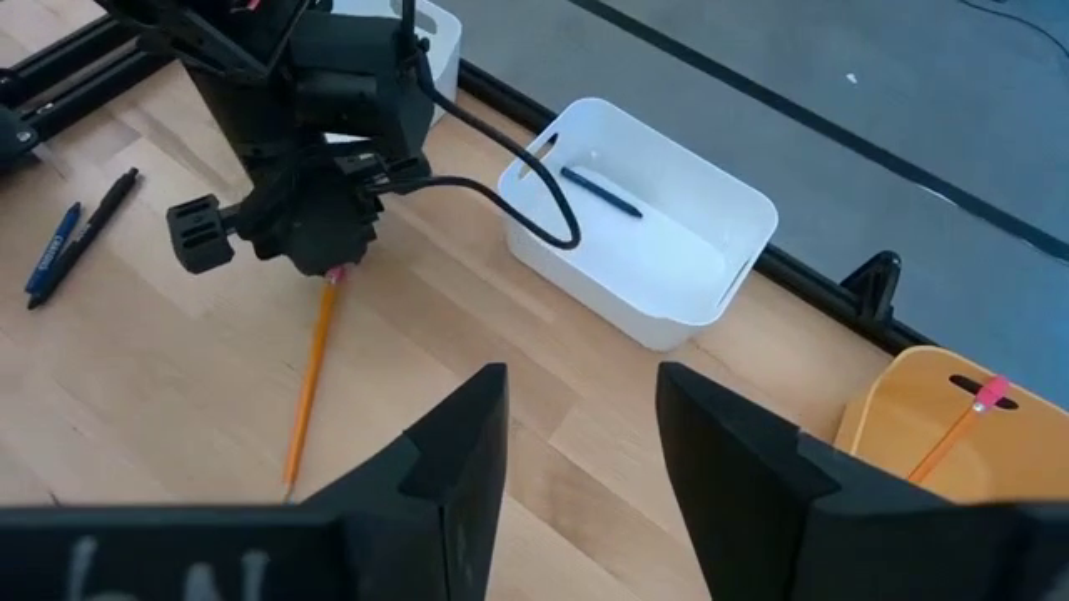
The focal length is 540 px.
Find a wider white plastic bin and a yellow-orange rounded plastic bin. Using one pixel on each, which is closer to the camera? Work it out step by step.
Wider white plastic bin: at (650, 226), depth ≈ 50.4 cm
Yellow-orange rounded plastic bin: at (952, 416), depth ≈ 41.7 cm
Compare the depths: 41.7 < 50.4
Closer: yellow-orange rounded plastic bin
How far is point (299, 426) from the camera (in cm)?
40.6
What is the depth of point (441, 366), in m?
0.437
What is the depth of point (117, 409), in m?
0.404
